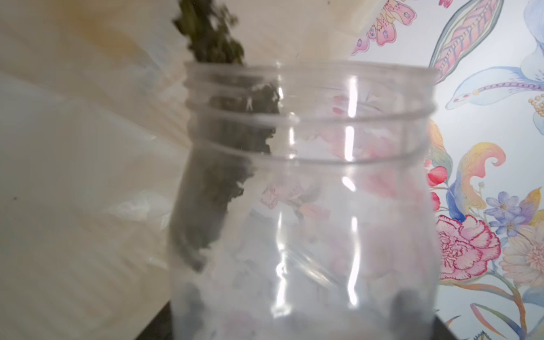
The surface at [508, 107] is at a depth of 0.361 m.
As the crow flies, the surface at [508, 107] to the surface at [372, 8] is 0.372 m.
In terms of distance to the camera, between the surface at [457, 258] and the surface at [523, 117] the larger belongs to the surface at [457, 258].
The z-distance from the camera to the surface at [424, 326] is 0.076 m.
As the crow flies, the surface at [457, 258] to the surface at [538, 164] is 0.226 m.
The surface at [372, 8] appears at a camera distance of 0.129 m.
